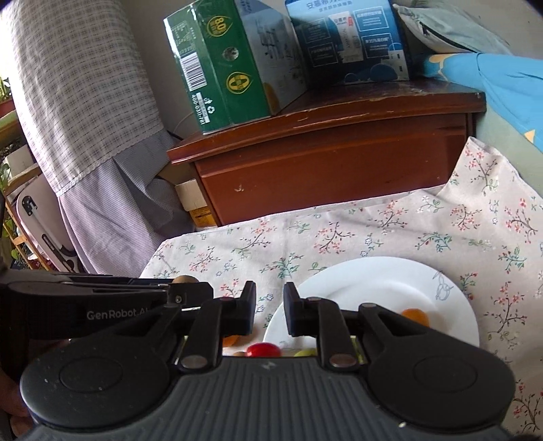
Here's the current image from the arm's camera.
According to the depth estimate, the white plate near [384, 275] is 25.3 cm from the camera.
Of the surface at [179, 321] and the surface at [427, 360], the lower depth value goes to the surface at [427, 360].
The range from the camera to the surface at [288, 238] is 36.6 cm.
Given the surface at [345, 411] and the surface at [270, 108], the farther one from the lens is the surface at [270, 108].
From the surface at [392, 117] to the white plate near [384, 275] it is 19.7 cm.
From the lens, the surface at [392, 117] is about 27.4 cm away.
